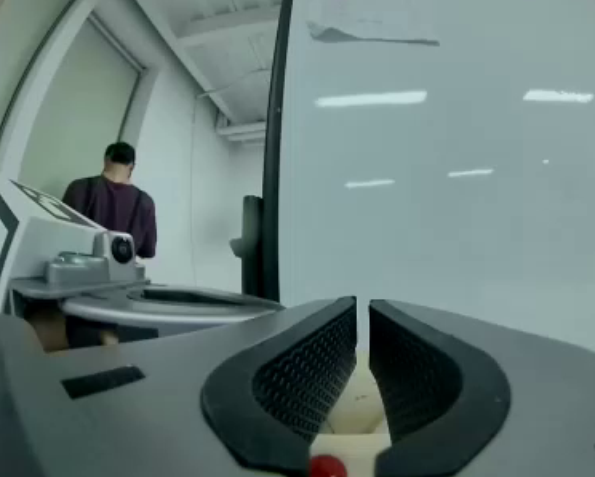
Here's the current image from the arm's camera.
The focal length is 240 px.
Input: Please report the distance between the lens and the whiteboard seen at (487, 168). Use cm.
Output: roughly 22.0cm
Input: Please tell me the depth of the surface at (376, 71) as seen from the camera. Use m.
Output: roughly 0.255m
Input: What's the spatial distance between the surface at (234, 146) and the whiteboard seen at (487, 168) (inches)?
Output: roughly 117.4in
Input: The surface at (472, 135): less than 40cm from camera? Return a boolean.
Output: true
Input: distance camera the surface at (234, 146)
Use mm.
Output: roughly 2833mm
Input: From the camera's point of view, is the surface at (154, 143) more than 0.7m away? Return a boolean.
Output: true
